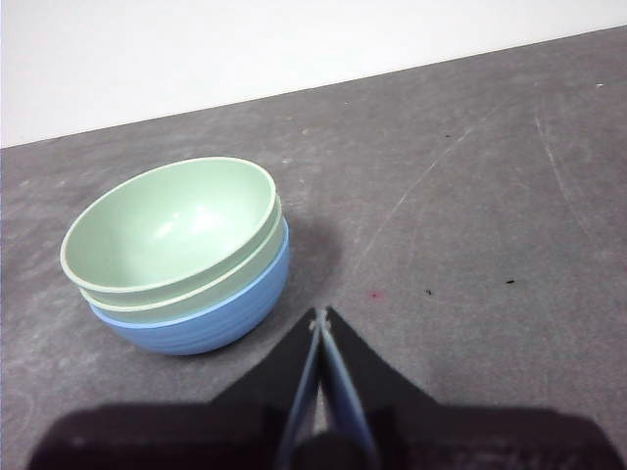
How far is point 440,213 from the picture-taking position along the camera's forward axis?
37.3 centimetres

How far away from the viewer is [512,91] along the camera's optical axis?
1.803 ft

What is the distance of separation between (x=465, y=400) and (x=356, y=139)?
1.199 feet

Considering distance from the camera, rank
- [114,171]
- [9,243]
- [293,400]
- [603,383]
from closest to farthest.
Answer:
[293,400] < [603,383] < [9,243] < [114,171]

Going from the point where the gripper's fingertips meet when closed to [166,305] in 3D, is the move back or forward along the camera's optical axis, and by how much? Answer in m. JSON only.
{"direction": "forward", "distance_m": 0.101}

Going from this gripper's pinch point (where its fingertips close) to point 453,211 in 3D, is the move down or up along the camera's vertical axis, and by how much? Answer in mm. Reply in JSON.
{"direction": "up", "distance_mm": 44}

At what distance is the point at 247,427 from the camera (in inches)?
2.14

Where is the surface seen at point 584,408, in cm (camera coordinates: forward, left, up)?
(21.5, -12.8, -8.5)

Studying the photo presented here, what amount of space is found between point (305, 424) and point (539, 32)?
0.756m

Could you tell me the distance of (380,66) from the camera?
2.362ft

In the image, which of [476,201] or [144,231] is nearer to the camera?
[144,231]

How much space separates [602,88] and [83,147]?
0.750 metres

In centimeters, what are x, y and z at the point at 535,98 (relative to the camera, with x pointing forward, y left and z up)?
(51.9, -25.0, 15.8)

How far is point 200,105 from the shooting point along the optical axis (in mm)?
773

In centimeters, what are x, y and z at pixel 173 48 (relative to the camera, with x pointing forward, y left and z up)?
(72.3, 24.0, 30.2)

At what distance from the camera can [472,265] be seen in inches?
12.30

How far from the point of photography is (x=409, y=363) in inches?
10.15

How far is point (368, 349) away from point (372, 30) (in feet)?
2.251

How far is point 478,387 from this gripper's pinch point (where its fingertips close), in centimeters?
14.4

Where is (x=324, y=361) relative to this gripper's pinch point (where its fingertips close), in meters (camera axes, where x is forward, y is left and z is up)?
(-0.021, -0.001, -0.007)

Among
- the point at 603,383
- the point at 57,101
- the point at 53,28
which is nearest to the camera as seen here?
the point at 603,383

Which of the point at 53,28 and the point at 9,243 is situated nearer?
the point at 9,243

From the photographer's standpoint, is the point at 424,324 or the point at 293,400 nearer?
the point at 293,400

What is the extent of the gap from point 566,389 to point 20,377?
35.1 cm

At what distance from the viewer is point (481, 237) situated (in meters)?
0.336

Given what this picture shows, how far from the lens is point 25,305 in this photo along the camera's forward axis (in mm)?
386

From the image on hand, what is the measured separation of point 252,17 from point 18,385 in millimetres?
596
